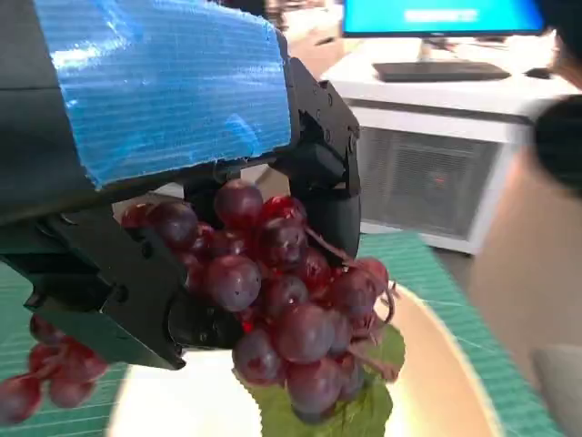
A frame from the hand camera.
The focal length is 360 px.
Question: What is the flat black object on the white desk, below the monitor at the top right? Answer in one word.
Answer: Keyboard

Question: ok so the spot at column 427, row 62 and the spot at column 88, row 402, which one is further away from the camera in this shot
Answer: The spot at column 427, row 62.

Question: Guess how far the blue screen located at column 442, row 15 is from the lens. A rough figure will do. Write numbers in words.
Answer: One hundred eleven centimetres.

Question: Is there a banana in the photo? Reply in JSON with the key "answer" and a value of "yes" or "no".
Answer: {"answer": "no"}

Question: is the spot at column 412, row 264 behind the spot at column 252, row 409 depth-wise
Answer: Yes.

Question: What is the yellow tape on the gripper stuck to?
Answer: The tape is blue, and it's stuck to a black part of the gripper.

